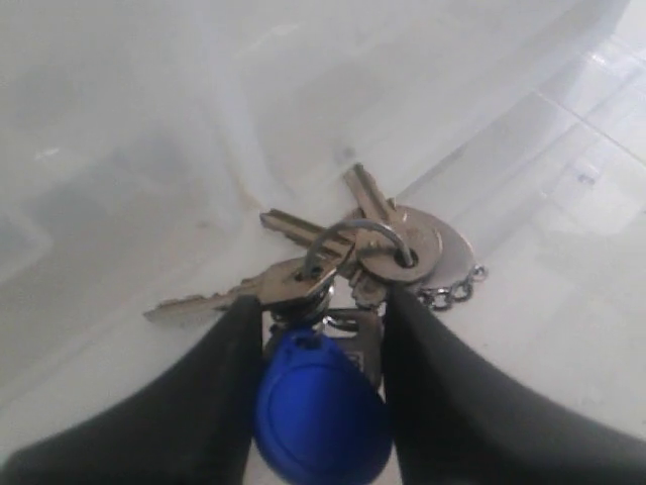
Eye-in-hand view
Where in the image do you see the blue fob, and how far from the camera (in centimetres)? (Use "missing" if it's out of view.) x=318, y=405, 10.8cm
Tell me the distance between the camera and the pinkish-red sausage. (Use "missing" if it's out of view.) missing
